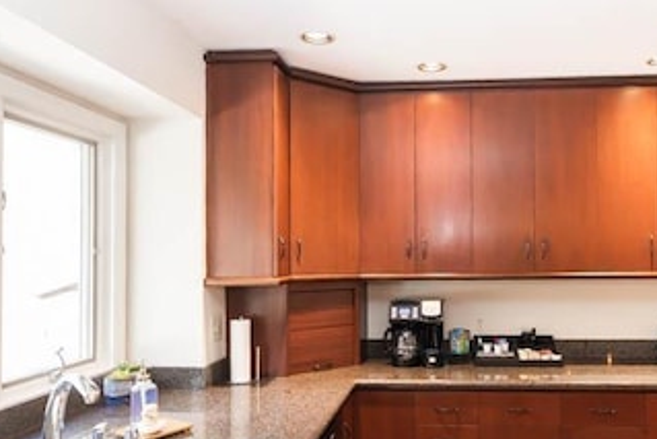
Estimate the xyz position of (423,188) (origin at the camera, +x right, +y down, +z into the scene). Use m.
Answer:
(0.51, -0.16, 3.14)

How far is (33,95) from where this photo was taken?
2.36 meters

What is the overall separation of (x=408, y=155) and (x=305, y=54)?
0.72 m

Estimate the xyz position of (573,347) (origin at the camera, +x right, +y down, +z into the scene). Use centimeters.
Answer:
(136, 71, 311)

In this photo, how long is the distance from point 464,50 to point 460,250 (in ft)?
3.24

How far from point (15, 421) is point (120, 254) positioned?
0.87m

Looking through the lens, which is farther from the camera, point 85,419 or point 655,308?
point 655,308

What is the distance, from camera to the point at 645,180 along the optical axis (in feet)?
9.25

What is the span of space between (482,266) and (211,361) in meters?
1.39

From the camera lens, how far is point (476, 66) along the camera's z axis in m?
2.91

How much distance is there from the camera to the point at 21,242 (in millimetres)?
2419

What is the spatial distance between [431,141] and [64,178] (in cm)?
166

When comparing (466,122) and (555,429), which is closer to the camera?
(555,429)

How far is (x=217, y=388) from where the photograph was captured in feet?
9.22

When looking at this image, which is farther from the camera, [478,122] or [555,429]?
[478,122]

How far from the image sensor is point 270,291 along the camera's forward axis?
3032 millimetres

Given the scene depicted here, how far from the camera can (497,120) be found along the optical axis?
3.06 metres

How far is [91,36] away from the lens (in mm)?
2087

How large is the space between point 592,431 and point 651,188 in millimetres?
1255

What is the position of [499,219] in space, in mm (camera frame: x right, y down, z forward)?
(894, -2, 3018)

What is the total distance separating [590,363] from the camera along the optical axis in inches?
119
